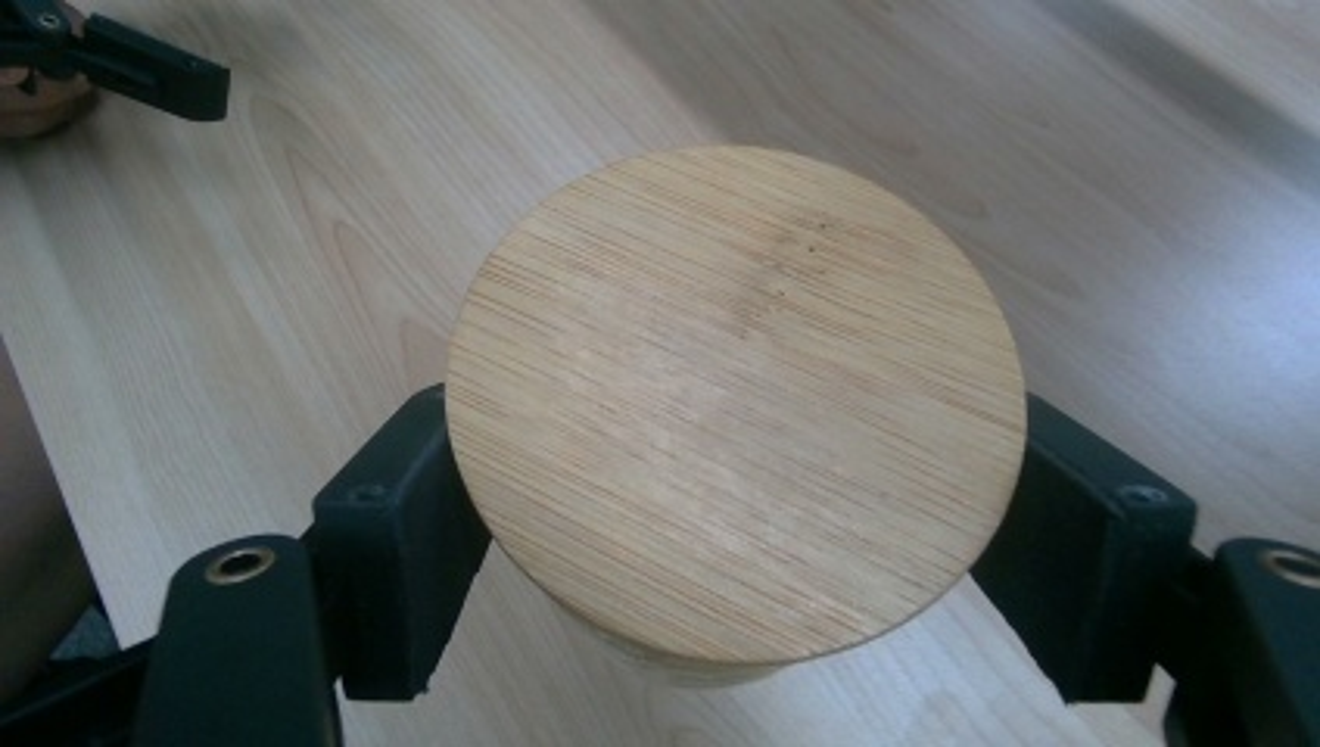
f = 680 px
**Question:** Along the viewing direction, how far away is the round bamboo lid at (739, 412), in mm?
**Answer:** 76 mm

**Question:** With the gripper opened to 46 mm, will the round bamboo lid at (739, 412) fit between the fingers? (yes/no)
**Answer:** No

